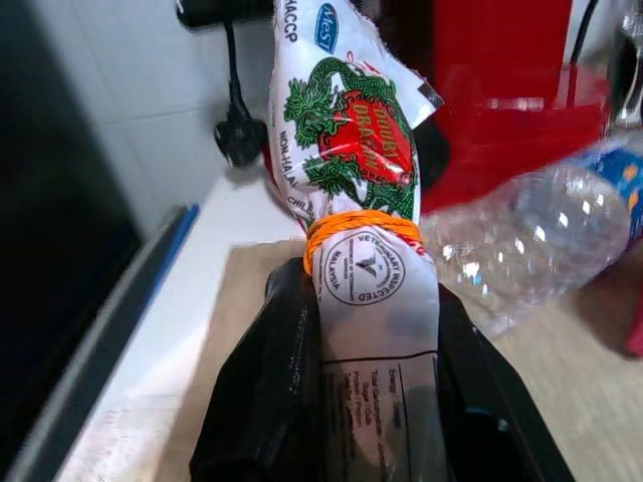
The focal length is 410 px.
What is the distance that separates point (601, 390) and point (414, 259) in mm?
154

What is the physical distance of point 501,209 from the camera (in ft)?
0.674

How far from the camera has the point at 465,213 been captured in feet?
0.700

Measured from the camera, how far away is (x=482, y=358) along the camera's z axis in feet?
0.217

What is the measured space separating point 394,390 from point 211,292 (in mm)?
208

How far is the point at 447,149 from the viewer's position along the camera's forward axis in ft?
0.861

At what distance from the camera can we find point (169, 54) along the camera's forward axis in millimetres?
414

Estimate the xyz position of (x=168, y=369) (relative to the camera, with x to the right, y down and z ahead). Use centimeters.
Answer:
(-8.0, 6.6, 21.0)

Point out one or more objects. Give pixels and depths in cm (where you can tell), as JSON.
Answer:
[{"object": "orange rubber band", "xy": [360, 224]}, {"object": "white food packet", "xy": [358, 202], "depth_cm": 8.4}]

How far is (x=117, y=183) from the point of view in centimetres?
46.8

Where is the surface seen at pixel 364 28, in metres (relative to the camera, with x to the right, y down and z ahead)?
(0.010, -0.055, 0.107)

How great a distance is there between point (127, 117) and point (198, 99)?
0.086m

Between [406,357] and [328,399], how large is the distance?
0.015 m

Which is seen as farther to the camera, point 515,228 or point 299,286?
point 515,228

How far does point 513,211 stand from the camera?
0.201 meters

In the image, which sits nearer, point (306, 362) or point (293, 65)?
point (306, 362)

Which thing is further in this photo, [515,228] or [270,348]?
[515,228]

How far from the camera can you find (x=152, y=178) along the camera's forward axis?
49.9 centimetres
